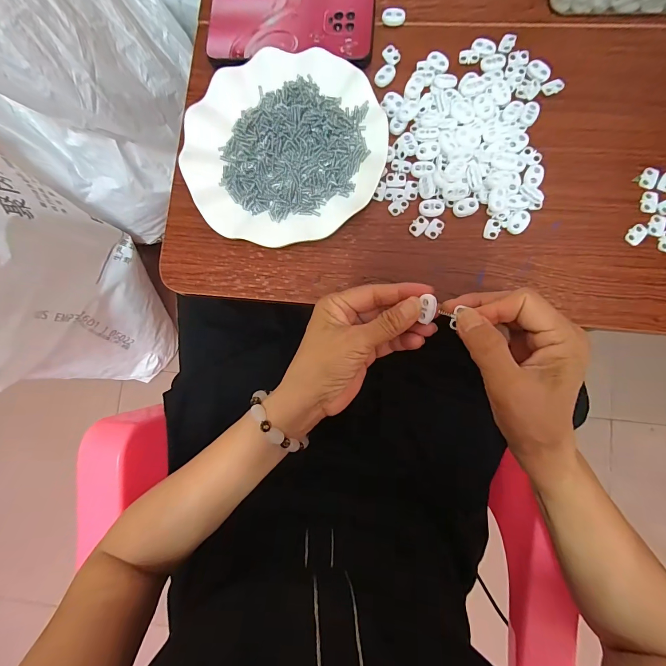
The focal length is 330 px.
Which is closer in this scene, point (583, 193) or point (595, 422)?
point (583, 193)

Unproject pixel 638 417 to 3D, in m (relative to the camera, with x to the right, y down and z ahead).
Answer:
(0.692, 0.190, 0.750)

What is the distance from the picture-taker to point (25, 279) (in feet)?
1.589

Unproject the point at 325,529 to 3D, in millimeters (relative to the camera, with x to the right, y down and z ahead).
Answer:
(-8, 224, 378)

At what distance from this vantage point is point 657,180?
0.960 feet

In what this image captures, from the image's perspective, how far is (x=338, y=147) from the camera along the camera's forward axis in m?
0.306

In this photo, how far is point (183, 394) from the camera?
16.67 inches

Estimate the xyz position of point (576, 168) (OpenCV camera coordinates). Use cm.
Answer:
(22.0, -14.8, 29.9)

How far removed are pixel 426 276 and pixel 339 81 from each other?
7.80 inches

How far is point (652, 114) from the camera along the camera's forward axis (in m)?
0.303

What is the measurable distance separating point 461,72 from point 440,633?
55.1cm

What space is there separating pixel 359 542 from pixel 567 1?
1.903 ft

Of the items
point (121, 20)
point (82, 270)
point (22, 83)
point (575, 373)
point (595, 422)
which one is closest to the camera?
point (575, 373)

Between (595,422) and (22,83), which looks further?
(595,422)

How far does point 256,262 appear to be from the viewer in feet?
1.045

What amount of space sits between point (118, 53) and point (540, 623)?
0.877 metres

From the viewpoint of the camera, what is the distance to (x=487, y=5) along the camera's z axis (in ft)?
1.081

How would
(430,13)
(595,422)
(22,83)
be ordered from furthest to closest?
(595,422) → (22,83) → (430,13)

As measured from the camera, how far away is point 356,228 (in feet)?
1.023

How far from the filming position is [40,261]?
50.7 cm

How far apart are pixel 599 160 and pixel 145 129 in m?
0.633

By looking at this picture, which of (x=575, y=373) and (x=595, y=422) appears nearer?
(x=575, y=373)

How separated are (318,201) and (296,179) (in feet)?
0.102
